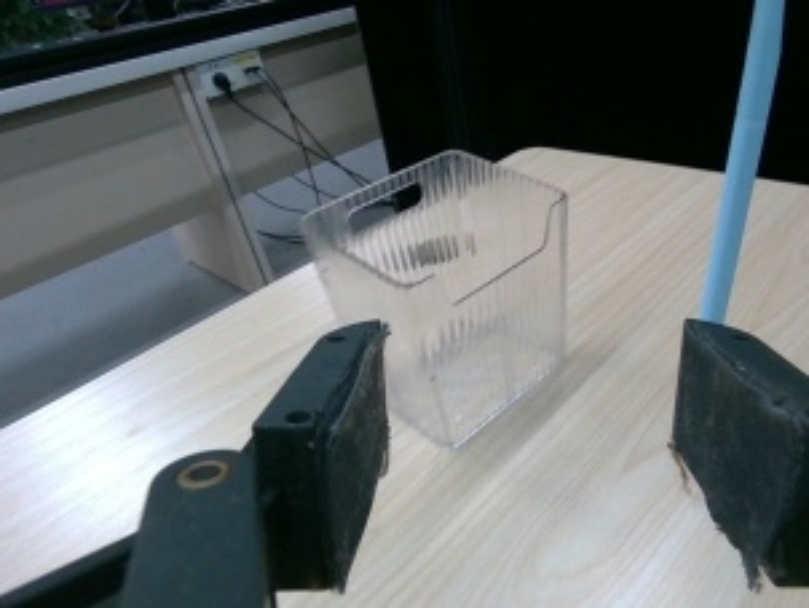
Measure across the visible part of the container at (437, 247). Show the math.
Physical size: about 14.2 cm
Edges: (408, 170), (521, 395)
Size in pixels = sqrt((521 - 408)^2 + (395 - 170)^2) = 252 px
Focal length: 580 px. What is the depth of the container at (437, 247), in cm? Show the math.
Depth = focal length * physical size / size in pixels = 580 * 14.2 / 252 = 32.7 cm
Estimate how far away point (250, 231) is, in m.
1.57
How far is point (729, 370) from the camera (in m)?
0.09
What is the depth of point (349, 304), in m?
0.29
